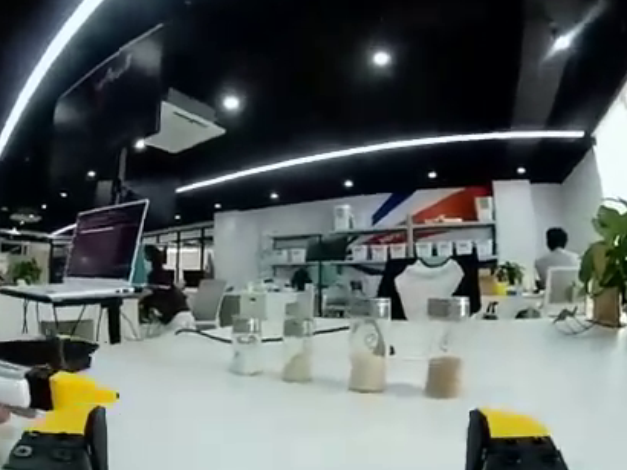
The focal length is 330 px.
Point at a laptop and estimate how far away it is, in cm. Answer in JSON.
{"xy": [104, 245], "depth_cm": 83.0}
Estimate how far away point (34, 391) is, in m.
0.164
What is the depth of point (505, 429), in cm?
8.0
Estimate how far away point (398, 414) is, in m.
0.312
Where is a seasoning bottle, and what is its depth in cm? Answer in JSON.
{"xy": [367, 313], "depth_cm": 39.4}
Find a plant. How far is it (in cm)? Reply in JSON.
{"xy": [510, 271], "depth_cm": 261.0}
